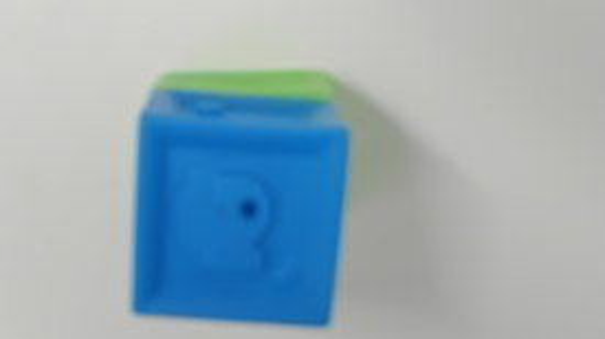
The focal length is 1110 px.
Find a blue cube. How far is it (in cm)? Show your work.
Location: (243, 175)
Edges: (140, 195), (342, 209)
Size in the image = √((342 − 140)² + (209 − 195)²) = 202 px
True size ≈ 5.2 cm
Depth = focal length × true size / size in the image = 1110 × 5.2 / 202 = 28.6 cm
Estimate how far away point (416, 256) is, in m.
0.397
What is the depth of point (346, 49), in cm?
37.5
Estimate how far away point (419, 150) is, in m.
0.386
